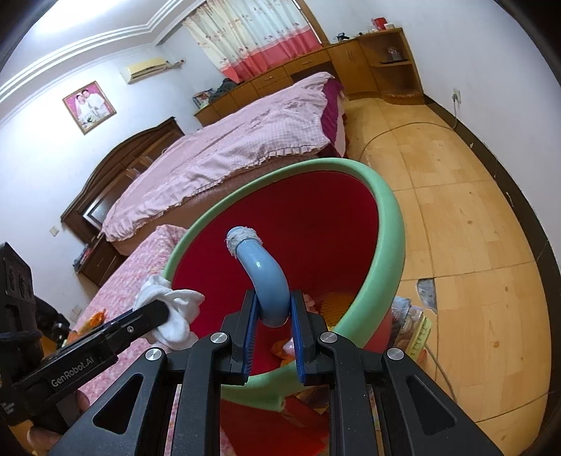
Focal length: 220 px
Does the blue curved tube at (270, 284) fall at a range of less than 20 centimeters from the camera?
Yes
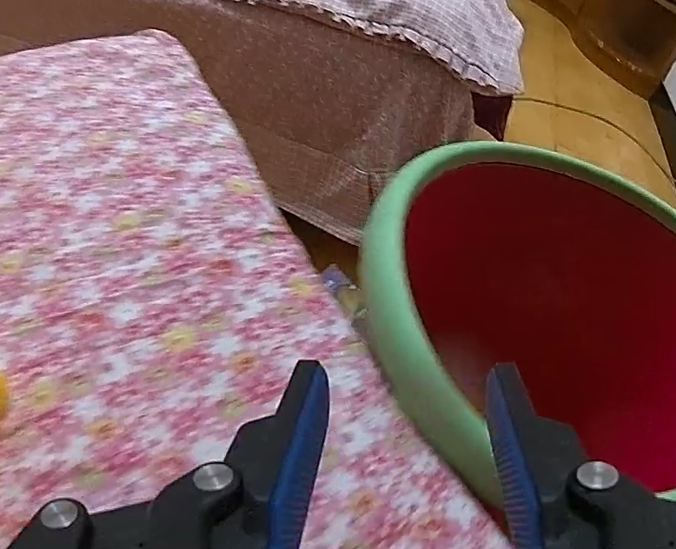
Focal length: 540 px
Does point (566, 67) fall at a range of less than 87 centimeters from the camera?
No
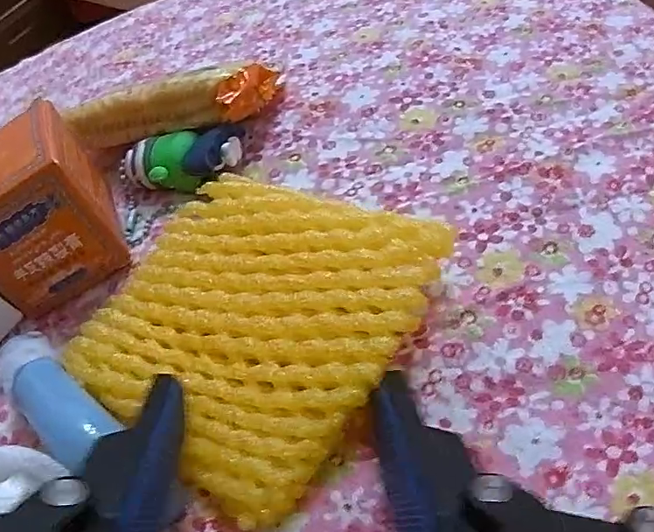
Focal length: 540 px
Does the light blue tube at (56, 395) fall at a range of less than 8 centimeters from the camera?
No
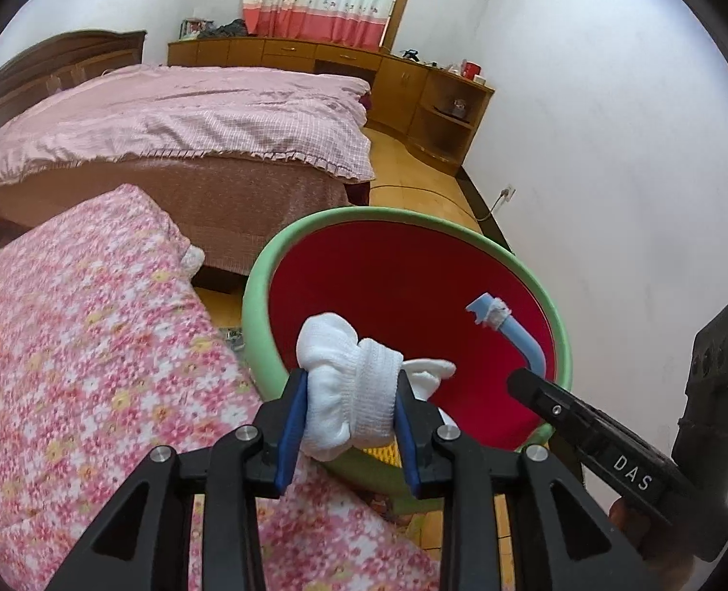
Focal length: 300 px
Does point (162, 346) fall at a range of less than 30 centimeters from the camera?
Yes
